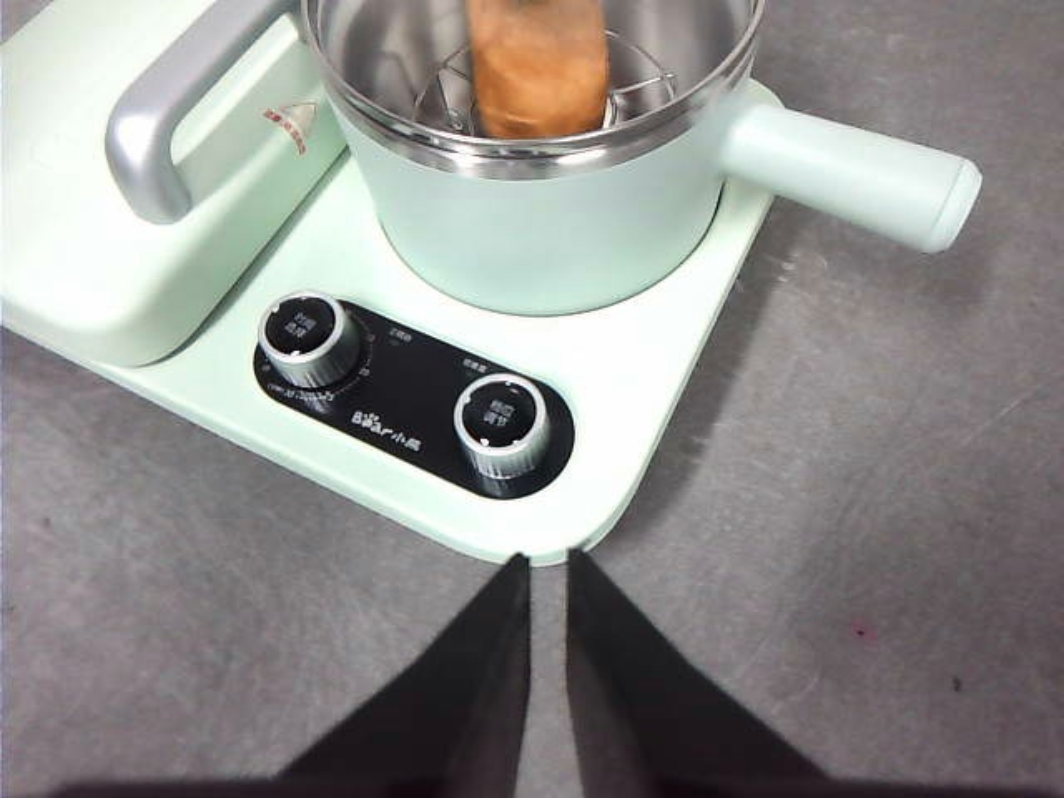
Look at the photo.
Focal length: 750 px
A puck slides from the knob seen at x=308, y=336 horizontally toward the right border of the image. Will it go over the image's central vertical line?
(A) yes
(B) no
Answer: (A)
To tow the knob toward the nearer side edge of the picture, do you pull it left?
(A) no
(B) yes
Answer: (B)
